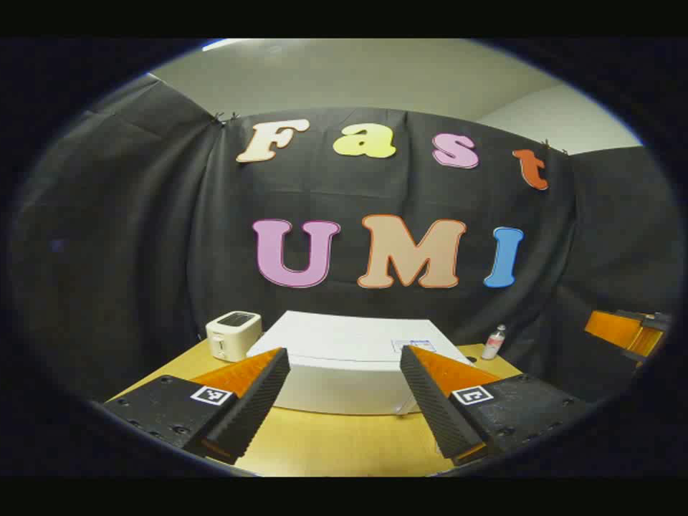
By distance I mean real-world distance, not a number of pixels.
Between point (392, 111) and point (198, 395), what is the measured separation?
43.23 inches

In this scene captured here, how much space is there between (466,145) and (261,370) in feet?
3.275

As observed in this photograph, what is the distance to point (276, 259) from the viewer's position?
774mm

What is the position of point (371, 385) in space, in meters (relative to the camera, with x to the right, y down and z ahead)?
(0.050, 0.264, 0.355)

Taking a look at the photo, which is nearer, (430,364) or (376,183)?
(430,364)

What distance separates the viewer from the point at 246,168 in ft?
2.583

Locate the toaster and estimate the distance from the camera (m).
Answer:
(233, 335), 0.573 m

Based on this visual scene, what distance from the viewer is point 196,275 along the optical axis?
75.5 cm

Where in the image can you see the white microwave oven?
[352,362]

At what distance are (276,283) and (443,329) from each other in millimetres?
636

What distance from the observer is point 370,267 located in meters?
0.754

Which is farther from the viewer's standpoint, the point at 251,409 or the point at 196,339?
the point at 196,339

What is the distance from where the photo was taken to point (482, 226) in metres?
0.710

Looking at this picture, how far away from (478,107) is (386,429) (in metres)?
1.376

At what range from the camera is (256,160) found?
0.786 m

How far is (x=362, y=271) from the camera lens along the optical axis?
2.490 ft

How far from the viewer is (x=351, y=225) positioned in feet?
2.517

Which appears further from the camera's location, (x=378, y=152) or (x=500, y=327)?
(x=378, y=152)

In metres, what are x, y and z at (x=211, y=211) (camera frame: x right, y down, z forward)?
(-0.527, -0.210, 0.782)
